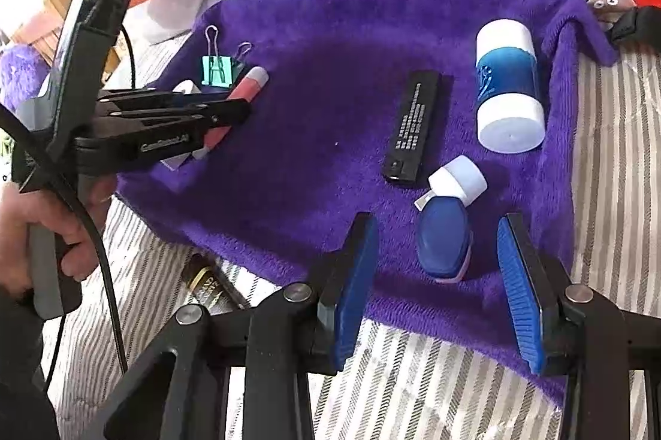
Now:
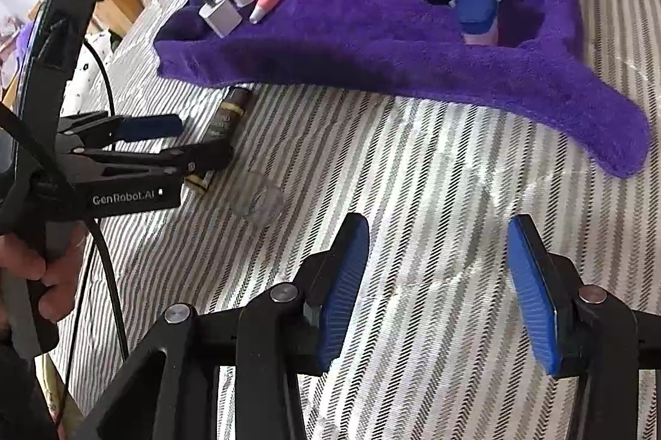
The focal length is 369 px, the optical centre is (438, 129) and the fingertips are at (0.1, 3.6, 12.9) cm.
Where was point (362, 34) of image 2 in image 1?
[317, 219]
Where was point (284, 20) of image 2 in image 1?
[233, 172]
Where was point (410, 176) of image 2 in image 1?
[369, 407]
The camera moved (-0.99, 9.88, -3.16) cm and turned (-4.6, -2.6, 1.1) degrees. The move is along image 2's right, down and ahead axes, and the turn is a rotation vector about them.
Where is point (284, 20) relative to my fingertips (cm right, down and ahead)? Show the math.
In image 1: (233, 172)
Lens distortion: too large to triangulate
Estimated depth ≈ 26.5 cm
Right of the camera ≈ -12.2 cm
Down from the camera ≈ -8.7 cm
From the fingertips = (right, down, depth) - fingertips = (-12.2, -8.7, 26.5) - (0.1, 3.6, 12.9) = (-12.3, -12.3, 13.6) cm
Would the fingertips close on that exact spot? no
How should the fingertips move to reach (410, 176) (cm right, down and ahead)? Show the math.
In image 1: (369, 407)
Lens distortion: too large to triangulate
Estimated depth ≈ 18.1 cm
Right of the camera = (x - centre x) * depth / focal length = (410 - 438) * 18.1 / 369 = -1.4 cm
Down from the camera = (y - centre y) * depth / focal length = (176 - 129) * 18.1 / 369 = 2.3 cm
From the fingertips = (right, down, depth) - fingertips = (-1.4, 2.3, 18.1) - (0.1, 3.6, 12.9) = (-1.5, -1.3, 5.2) cm
Would the fingertips close on that exact spot? no
